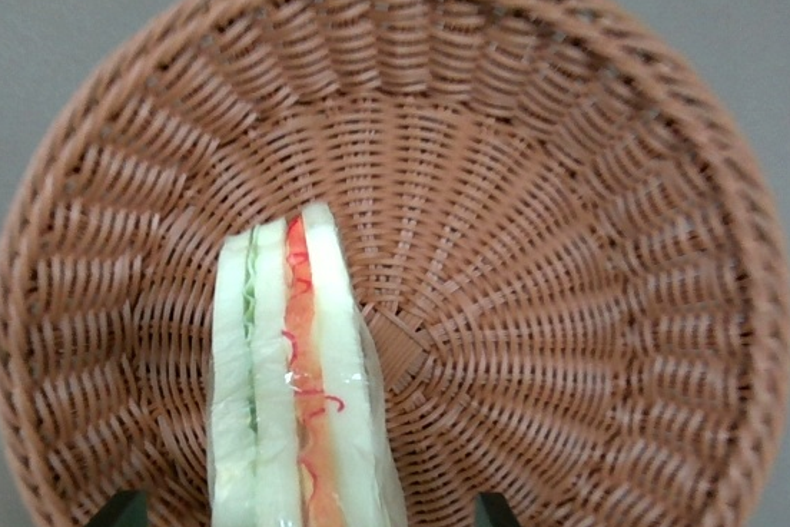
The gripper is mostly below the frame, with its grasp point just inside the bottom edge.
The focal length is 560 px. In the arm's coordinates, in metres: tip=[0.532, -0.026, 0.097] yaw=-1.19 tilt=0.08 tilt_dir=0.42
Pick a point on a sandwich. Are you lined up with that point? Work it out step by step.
Sandwich: pixel (302, 446)
Going straight down, the gripper lands at: (314, 501)
Error right in the image ≈ -0.002 m
Error up in the image ≈ 0.019 m
Image right, in the arm's axes = (cos(yaw), sin(yaw)) = (cos(-1.19), sin(-1.19)) = (0.372, -0.928)
Image up, in the arm's axes = (-sin(yaw), cos(yaw)) = (0.928, 0.372)
Move = error right * image right + error up * image up = -0.002 * (0.372, -0.928) + 0.019 * (0.928, 0.372) = (0.017, 0.009) m
New position = tip + move = (0.532, -0.026) + (0.017, 0.009) = (0.549, -0.017) m
Length of the move = sqrt(0.017^2 + 0.009^2) = 0.019 m
Lined up (within 0.02 m)? 0.019 < 0.02, so yes
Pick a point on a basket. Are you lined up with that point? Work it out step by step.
Basket: pixel (580, 259)
Going straight down, the gripper lands at: (314, 501)
Error right in the image ≈ 0.108 m
Error up in the image ≈ 0.072 m
Image right, in the arm's axes = (cos(yaw), sin(yaw)) = (cos(-1.19), sin(-1.19)) = (0.372, -0.928)
Image up, in the arm's axes = (-sin(yaw), cos(yaw)) = (0.928, 0.372)
Move = error right * image right + error up * image up = 0.108 * (0.372, -0.928) + 0.072 * (0.928, 0.372) = (0.107, -0.073) m
New position = tip + move = (0.532, -0.026) + (0.107, -0.073) = (0.639, -0.099) m
Length of the move = sqrt(0.107^2 + (-0.073)^2) = 0.130 m
Lined up (within 0.02 m)? 0.130 >= 0.02, so no
